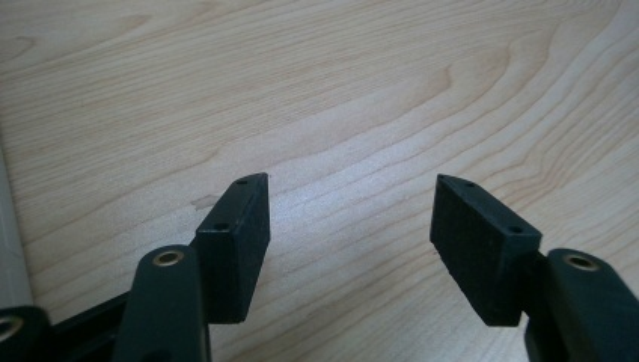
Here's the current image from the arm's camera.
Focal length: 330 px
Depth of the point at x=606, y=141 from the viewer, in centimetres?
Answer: Somewhere near 17.1 cm.
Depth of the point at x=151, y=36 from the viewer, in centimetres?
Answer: 16.1 cm, roughly.
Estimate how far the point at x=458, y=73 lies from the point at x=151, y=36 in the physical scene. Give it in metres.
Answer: Straight line: 0.162 m.
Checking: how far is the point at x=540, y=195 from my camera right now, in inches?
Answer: Roughly 5.8 in from the viewpoint.
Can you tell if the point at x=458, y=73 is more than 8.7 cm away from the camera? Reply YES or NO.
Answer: YES
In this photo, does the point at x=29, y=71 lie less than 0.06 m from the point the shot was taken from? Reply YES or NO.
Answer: NO
